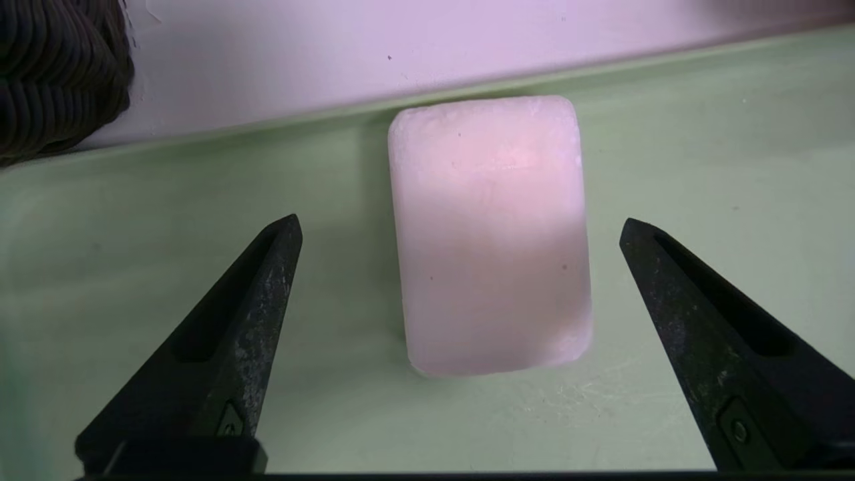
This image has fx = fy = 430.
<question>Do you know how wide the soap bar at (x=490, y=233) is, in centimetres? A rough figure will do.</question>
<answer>6 cm</answer>
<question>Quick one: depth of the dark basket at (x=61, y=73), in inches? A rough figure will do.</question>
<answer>4 in</answer>
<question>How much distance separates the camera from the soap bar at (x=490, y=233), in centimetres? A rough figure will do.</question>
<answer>13 cm</answer>
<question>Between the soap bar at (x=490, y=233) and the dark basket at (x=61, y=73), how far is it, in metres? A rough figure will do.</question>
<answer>0.12 m</answer>
